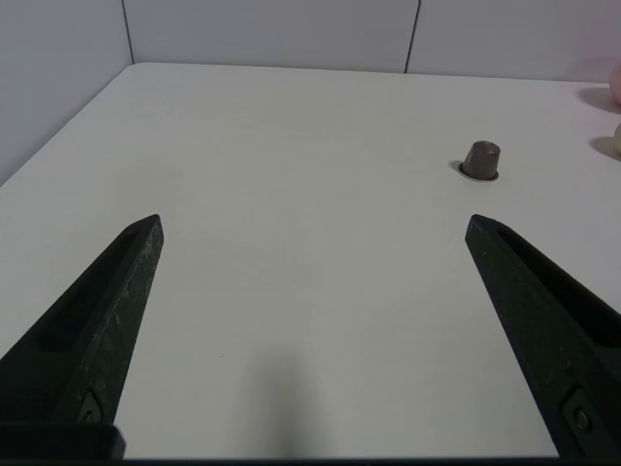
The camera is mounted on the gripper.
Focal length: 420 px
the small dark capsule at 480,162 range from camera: 38.9 centimetres.
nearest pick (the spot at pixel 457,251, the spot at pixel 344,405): The spot at pixel 344,405.
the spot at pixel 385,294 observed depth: 28.4 centimetres.
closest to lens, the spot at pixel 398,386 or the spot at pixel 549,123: The spot at pixel 398,386.
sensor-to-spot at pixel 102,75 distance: 52.6 centimetres.
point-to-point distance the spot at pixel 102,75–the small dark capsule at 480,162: 46.9 centimetres.
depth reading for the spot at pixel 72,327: 7.9 centimetres.
